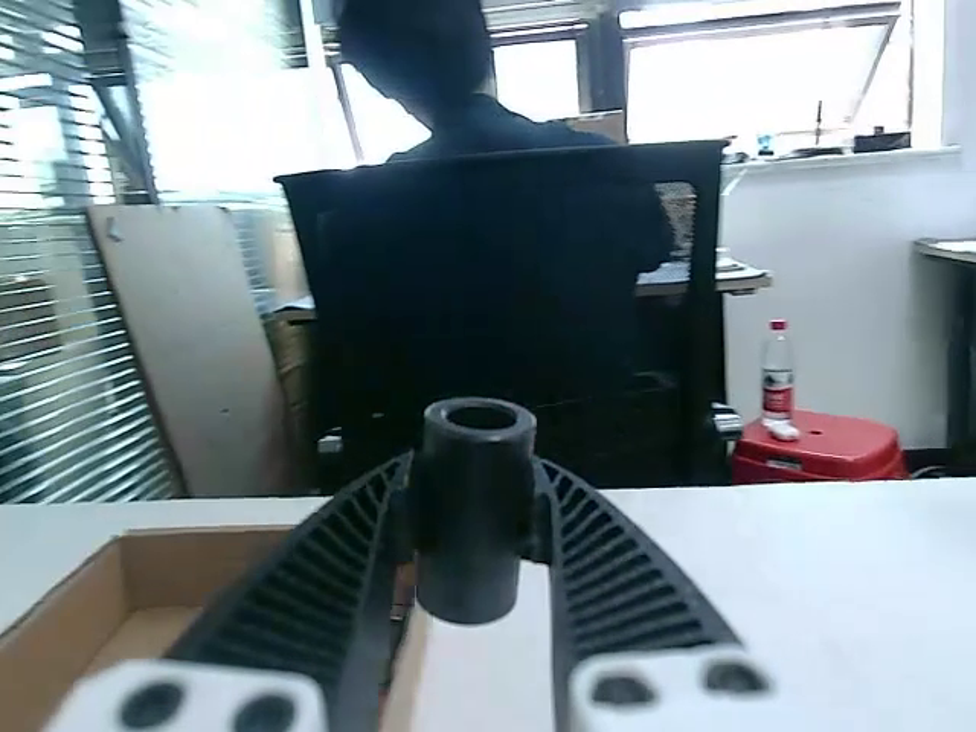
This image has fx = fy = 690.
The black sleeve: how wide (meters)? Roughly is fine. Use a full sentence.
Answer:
The black sleeve is roughly 0.02 meters across.
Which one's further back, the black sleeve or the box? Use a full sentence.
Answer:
Between the black sleeve and the box, the one lying at greater depth is the box.
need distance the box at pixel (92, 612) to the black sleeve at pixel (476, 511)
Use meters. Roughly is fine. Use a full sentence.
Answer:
Going straight from the box to the black sleeve covers 0.26 meters.
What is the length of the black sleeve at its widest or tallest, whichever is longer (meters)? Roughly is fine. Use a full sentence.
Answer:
Measured end to end, the black sleeve is approximately 0.04 meters.
